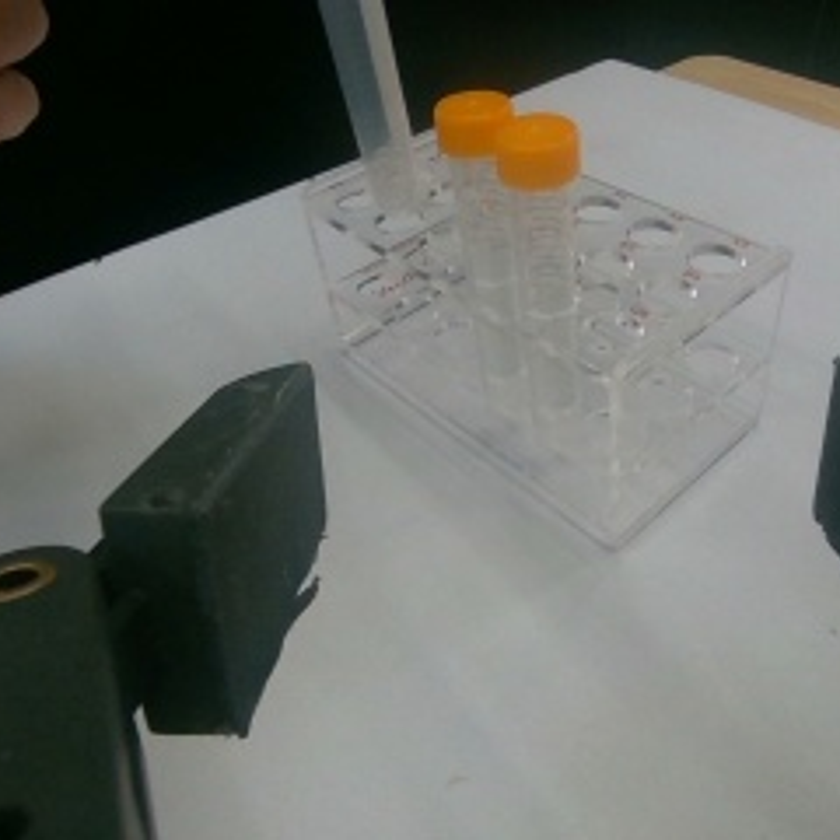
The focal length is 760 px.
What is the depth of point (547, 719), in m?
0.20
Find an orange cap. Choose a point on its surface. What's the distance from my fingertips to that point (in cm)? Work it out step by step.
Where the fingertips would meet: at (577, 464), depth ≈ 11.2 cm
Orange cap: at (540, 134), depth ≈ 18.4 cm
Ahead = object depth - fingertip depth = 18.4 - 11.2 = 7.2 cm
Right of the fingertips ≈ -0.3 cm
Down from the fingertips ≈ -7.5 cm
Straight-line distance = sqrt(ahead^2 + right^2 + down^2) = sqrt(7.2^2 + (-0.3)^2 + (-7.5)^2) = 10.4 cm
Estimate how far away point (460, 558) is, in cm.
24.4
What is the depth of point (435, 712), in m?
0.21
